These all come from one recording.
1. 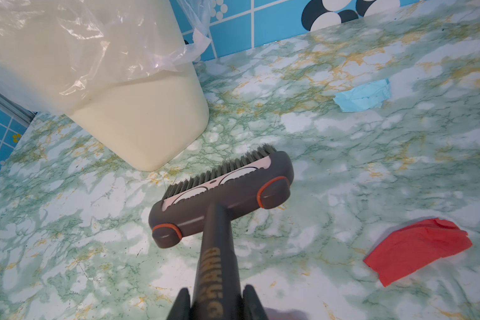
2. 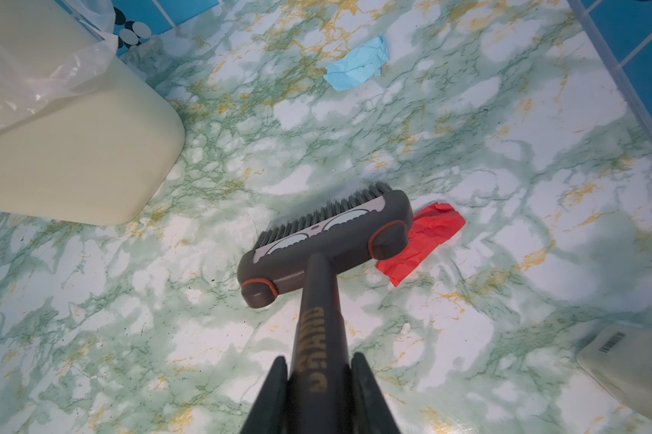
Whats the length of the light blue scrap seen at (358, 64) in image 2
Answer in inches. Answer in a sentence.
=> At full length, the light blue scrap seen at (358, 64) in image 2 measures close to 2.9 inches.
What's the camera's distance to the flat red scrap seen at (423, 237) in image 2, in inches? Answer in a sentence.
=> The distance from the camera to the flat red scrap seen at (423, 237) in image 2 is 9.7 inches.
